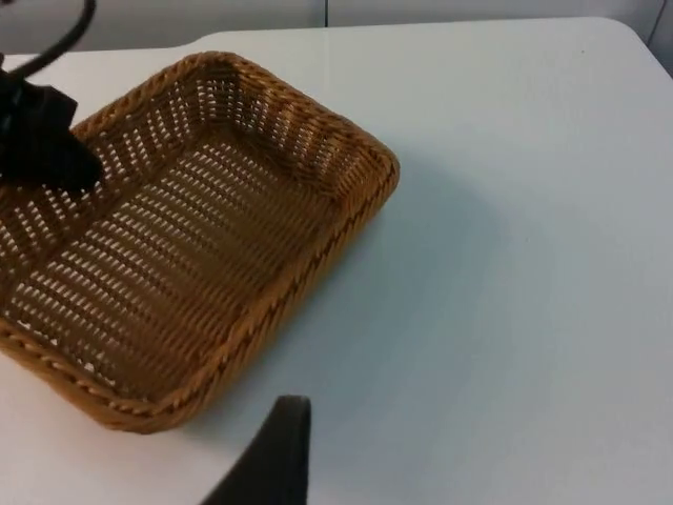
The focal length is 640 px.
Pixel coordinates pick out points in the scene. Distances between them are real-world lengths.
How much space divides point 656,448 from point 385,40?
0.510 meters

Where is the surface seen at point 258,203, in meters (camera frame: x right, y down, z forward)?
(-0.065, -0.057, 0.536)

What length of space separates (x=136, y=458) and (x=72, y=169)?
18.9 centimetres

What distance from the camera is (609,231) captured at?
1.754 feet

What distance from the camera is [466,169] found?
1.915 feet

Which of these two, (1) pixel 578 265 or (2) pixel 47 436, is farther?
(1) pixel 578 265

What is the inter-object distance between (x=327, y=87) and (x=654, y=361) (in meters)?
0.404

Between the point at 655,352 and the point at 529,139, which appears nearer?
the point at 655,352

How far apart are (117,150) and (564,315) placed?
35.9 centimetres

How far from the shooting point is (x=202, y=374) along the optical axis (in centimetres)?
36.2

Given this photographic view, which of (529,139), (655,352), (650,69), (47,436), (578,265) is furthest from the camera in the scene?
(650,69)

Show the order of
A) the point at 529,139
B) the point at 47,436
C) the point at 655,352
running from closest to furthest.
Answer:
the point at 47,436, the point at 655,352, the point at 529,139

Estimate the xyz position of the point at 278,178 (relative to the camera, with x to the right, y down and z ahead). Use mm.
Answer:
(-50, -81, 556)

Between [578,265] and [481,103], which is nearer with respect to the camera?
[578,265]

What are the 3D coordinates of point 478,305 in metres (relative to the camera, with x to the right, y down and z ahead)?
(0.108, 0.026, 0.483)

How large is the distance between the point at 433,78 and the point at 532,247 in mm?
249

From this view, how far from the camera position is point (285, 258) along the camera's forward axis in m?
0.498

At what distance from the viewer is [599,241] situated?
52.7 cm

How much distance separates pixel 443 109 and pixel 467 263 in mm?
204

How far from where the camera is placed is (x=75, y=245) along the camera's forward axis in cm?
48.5

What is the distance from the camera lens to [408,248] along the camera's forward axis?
519mm

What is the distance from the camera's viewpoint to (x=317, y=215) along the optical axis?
53.0 cm

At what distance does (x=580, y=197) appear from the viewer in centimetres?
56.2
